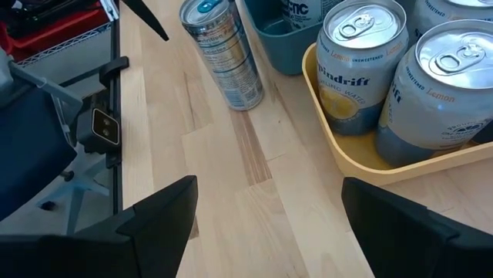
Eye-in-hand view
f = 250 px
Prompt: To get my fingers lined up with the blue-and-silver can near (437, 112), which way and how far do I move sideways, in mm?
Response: 106 millimeters to the right.

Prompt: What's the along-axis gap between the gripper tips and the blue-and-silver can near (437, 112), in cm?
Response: Around 5.3 centimeters to go.

